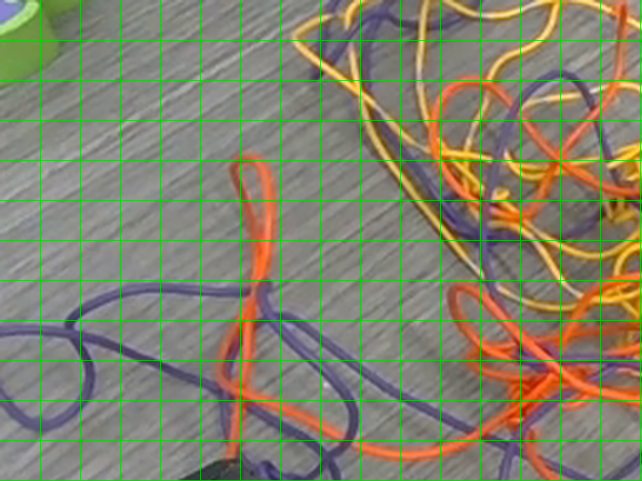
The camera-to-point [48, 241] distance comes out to 0.271 metres.
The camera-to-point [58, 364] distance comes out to 0.260 metres.
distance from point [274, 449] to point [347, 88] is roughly 0.094 metres
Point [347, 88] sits 0.285 metres from the camera.
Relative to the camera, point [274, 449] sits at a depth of 0.249 metres.
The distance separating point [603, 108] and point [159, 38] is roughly 0.110 metres.
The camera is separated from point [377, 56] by 0.289 metres.
